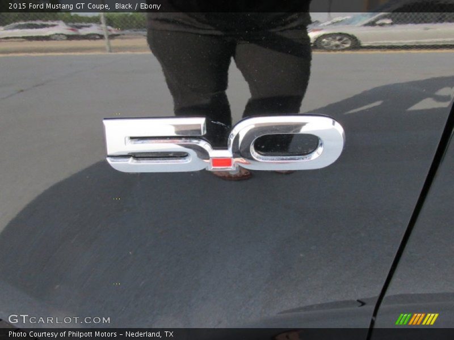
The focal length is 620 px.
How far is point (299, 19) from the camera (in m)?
0.40
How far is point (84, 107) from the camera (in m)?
0.42
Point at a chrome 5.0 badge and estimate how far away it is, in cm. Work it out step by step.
Location: (200, 152)
Edge pixels: (108, 145), (343, 142)
Size in pixels = √((343 - 108)² + (145 - 142)²) = 235 px
Actual size ≈ 16.0 cm
Distance = focal length × actual size / size in pixels = 620 × 16.0 / 235 = 42.2 cm
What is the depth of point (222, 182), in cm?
43.7
